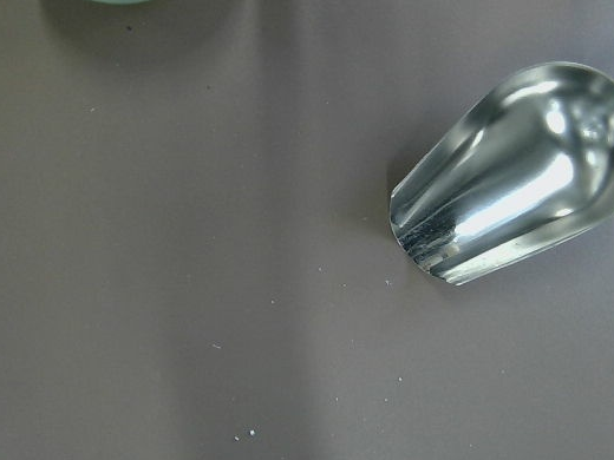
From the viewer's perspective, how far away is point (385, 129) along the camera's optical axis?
34.7 cm

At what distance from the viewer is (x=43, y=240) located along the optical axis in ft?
1.205

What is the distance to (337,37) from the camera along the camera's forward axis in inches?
13.77

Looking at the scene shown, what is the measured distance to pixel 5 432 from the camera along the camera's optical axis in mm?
369

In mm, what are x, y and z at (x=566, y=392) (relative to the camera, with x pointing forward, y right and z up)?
(335, 163, -102)

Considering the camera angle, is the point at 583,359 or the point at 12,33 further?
the point at 12,33

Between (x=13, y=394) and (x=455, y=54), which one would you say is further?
(x=13, y=394)

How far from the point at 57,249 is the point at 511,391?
1.012 feet

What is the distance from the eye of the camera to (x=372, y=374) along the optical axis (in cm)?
34.7

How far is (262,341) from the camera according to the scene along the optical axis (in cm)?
35.3

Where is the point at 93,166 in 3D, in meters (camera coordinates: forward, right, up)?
(0.364, -0.139, 0.041)

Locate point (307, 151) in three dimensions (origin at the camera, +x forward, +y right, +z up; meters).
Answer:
(0.351, 0.000, 0.050)

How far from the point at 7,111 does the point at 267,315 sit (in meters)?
0.218

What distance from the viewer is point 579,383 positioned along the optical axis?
1.097 ft

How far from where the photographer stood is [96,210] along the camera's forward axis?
0.364 metres

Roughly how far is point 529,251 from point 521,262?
0.018 m

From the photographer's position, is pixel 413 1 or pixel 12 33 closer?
pixel 413 1

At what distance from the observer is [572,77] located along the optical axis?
297mm

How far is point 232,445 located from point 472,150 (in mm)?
240

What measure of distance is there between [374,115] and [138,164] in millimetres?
156

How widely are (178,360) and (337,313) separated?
0.108m
